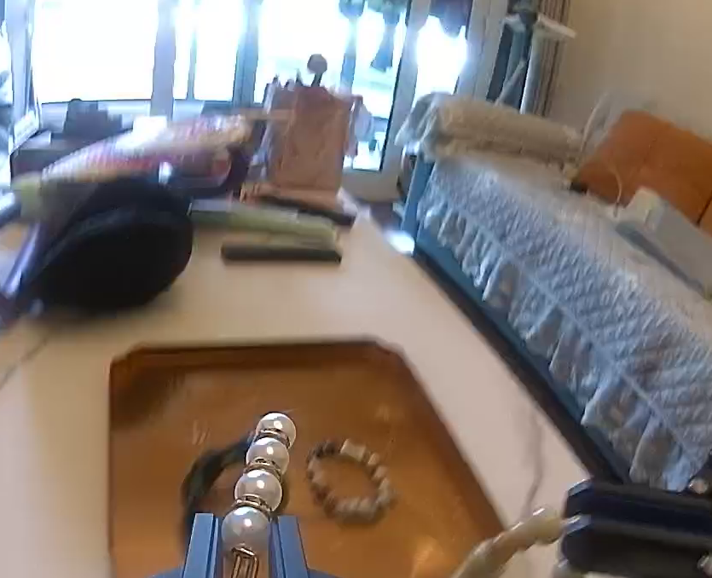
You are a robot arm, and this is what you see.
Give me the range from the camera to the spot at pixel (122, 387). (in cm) 37.2
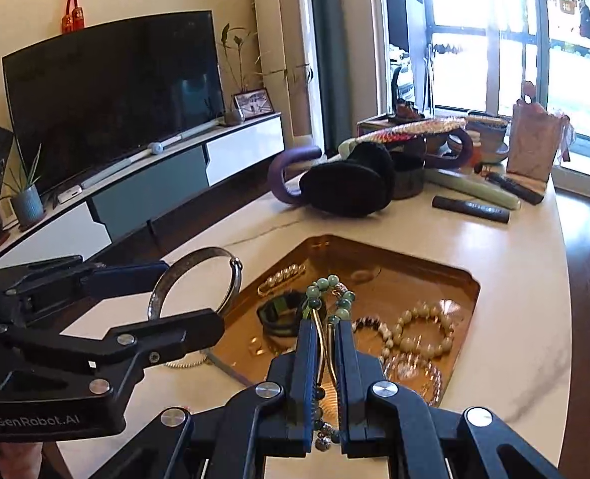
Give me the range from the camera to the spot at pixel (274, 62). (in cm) 165.2
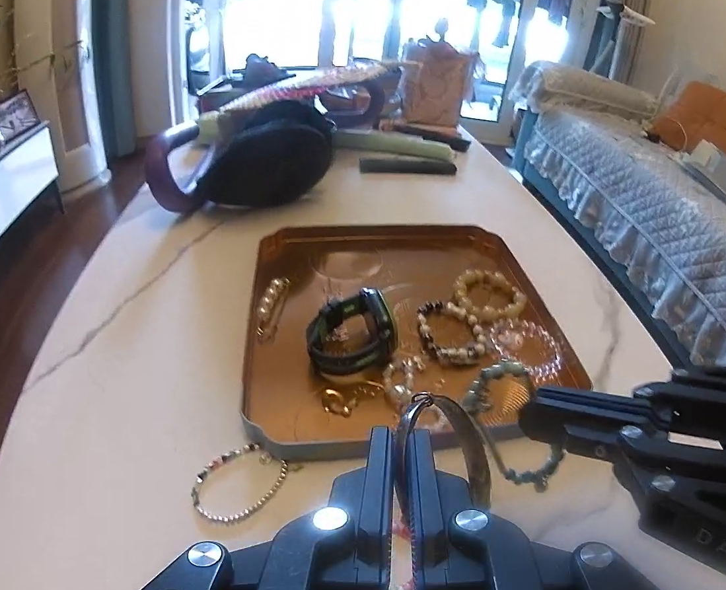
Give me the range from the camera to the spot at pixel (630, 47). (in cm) 157.6
